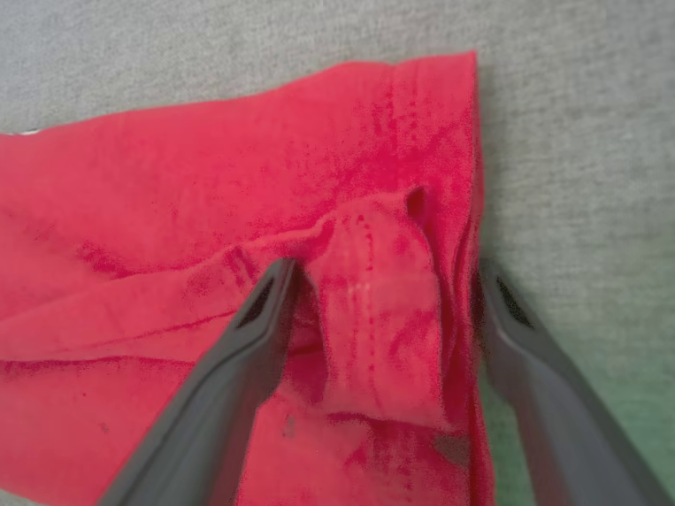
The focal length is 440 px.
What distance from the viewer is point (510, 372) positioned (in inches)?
3.19

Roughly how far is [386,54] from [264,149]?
0.040 metres

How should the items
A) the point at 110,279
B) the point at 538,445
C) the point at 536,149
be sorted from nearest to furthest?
the point at 538,445 < the point at 536,149 < the point at 110,279

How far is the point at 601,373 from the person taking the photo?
8.3cm

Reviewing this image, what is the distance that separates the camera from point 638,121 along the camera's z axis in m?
0.081

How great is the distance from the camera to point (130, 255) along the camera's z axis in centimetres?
14.6

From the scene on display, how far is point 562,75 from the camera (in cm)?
8.8

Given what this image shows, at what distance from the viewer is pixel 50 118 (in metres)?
0.177

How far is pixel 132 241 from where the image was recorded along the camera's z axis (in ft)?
0.475

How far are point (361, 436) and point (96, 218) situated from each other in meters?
0.113

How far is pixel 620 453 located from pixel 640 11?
0.085 metres

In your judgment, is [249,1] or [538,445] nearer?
[538,445]

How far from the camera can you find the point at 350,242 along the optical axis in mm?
96

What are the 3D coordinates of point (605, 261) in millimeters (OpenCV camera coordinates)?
(54, 2, 83)

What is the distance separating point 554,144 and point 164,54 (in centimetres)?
12.6

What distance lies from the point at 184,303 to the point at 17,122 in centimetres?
13.1

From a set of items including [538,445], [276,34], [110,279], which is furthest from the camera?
[110,279]

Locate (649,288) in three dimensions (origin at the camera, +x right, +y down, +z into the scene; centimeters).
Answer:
(6.1, 0.7, 7.9)

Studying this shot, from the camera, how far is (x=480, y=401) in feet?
0.298

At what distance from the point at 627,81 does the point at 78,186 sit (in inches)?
6.46

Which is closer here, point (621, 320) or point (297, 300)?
point (621, 320)

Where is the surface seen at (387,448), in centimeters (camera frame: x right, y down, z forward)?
(1.2, 4.5, 10.0)

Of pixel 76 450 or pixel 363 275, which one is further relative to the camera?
pixel 76 450
